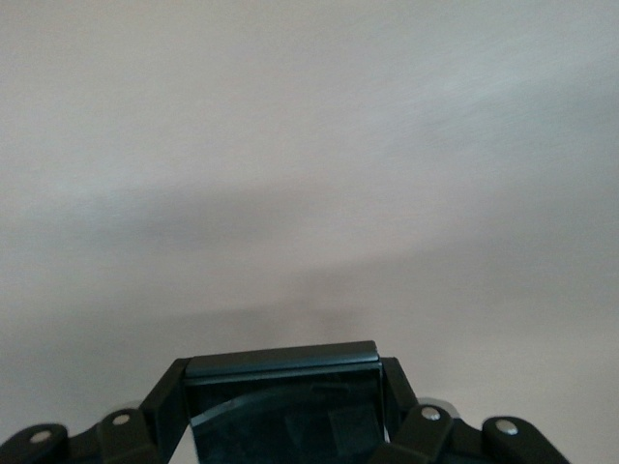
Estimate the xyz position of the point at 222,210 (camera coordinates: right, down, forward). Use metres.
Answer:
(-0.052, -0.014, 0.218)

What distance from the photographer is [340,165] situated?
214 millimetres

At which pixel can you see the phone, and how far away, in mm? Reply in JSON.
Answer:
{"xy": [281, 391], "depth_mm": 133}

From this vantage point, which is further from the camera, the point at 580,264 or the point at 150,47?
the point at 580,264

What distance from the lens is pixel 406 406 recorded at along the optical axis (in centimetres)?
11.6

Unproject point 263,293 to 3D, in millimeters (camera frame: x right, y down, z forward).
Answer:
(-29, 36, 228)

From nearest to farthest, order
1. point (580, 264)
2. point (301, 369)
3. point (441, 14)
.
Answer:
point (301, 369) < point (441, 14) < point (580, 264)

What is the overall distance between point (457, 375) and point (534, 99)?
0.172m

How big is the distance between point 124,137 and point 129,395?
16.3cm

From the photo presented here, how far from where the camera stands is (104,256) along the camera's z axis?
8.79 inches

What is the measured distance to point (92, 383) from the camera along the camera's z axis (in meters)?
0.239

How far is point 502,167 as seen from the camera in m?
0.214

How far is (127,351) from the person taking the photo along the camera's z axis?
0.235m

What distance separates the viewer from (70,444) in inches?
4.11

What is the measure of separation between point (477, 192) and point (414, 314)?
3.22 inches

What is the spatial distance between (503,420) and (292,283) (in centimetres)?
14.2

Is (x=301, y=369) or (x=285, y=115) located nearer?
(x=301, y=369)

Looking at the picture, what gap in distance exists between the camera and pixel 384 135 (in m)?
0.211
